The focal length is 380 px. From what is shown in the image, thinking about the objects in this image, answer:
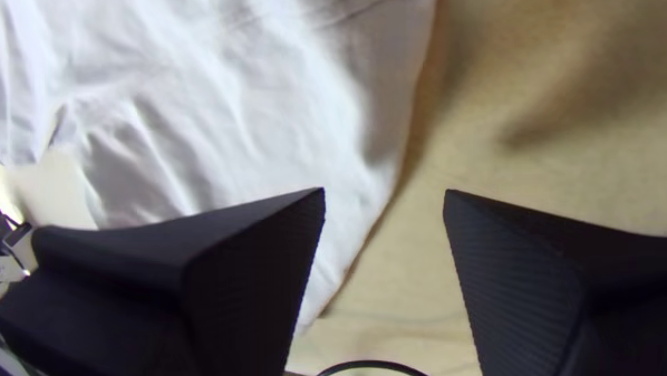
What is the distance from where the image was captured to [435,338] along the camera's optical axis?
0.196m

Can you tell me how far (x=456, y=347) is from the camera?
0.645ft

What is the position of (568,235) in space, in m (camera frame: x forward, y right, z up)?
(0.056, 0.039, -0.010)

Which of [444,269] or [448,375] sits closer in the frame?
[444,269]

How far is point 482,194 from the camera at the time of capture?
0.127m

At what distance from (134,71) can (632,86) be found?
0.629ft

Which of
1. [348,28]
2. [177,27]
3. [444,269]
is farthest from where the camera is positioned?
[444,269]

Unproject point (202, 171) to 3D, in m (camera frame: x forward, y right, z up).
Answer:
(0.167, -0.059, 0.005)

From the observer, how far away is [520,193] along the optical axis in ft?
0.399

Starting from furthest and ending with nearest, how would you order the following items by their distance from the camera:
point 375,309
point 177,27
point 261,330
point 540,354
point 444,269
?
1. point 375,309
2. point 444,269
3. point 177,27
4. point 261,330
5. point 540,354

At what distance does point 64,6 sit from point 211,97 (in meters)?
0.109

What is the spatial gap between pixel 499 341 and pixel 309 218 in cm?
5.5

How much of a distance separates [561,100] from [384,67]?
0.055 metres

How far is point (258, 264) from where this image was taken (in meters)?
0.071

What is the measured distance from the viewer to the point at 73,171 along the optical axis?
0.786 feet

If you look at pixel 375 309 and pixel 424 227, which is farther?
pixel 375 309

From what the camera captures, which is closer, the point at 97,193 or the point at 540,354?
the point at 540,354

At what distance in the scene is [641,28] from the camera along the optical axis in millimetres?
74

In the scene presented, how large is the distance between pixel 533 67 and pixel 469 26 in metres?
0.023

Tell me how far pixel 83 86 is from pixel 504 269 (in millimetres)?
212

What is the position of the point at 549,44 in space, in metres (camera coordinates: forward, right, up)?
(0.088, 0.059, 0.038)

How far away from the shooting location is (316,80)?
0.389ft

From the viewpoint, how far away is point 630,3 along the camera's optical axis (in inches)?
2.80
